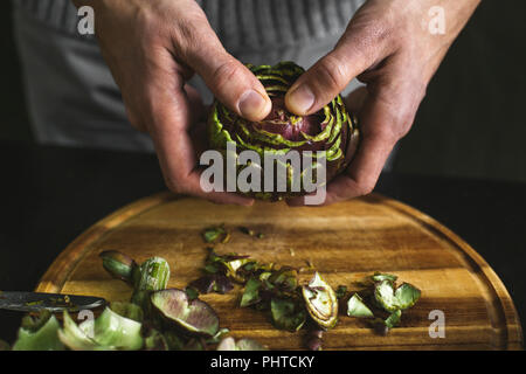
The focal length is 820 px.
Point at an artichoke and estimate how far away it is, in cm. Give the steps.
Location: (285, 138)
Endpoints: (208, 127), (355, 149)
Span in the image = sqrt((355 - 208)^2 + (149 - 127)^2) = 149 px
Actual span: about 8.6 cm
Depth = focal length * actual span / span in the image = 820 * 8.6 / 149 = 47.3 cm
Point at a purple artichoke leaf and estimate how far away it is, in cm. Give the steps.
Location: (288, 313)
Endpoints: (270, 304), (304, 323)
Span in the image = sqrt((304 - 270)^2 + (323 - 304)^2) = 39 px
Actual span: about 2.2 cm
Depth = focal length * actual span / span in the image = 820 * 2.2 / 39 = 46.3 cm
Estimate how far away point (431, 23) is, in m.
0.508
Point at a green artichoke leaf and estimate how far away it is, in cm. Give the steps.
Location: (186, 312)
Endpoints: (152, 293), (217, 329)
Span in the image = sqrt((217 - 152)^2 + (329 - 293)^2) = 74 px
Actual span: about 4.1 cm
Depth = focal length * actual span / span in the image = 820 * 4.1 / 74 = 45.4 cm
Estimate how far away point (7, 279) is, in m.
0.504
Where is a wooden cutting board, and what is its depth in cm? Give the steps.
Location: (320, 246)
Endpoints: (78, 239), (506, 291)
Span in the image = sqrt((506 - 78)^2 + (291 - 239)^2) = 431 px
Actual span: about 27.1 cm
Depth = focal length * actual span / span in the image = 820 * 27.1 / 431 = 51.6 cm
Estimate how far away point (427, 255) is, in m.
0.517
